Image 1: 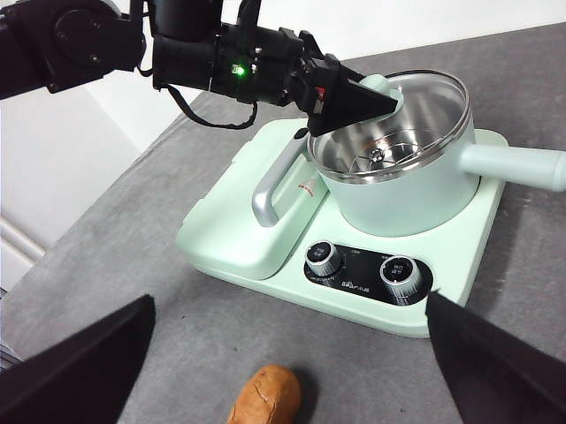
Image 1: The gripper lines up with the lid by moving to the right.
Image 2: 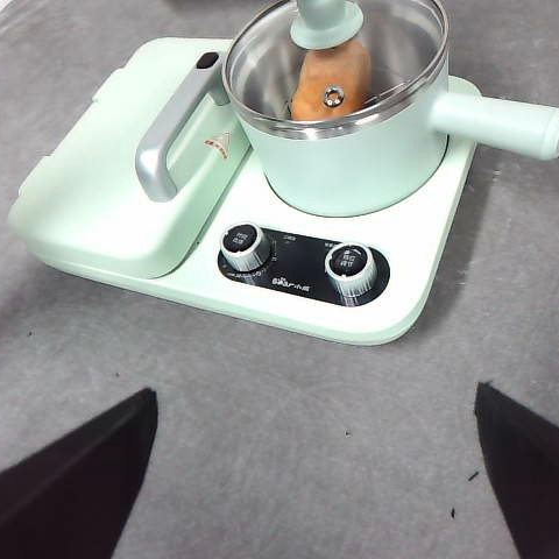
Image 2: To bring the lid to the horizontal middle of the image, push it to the left.
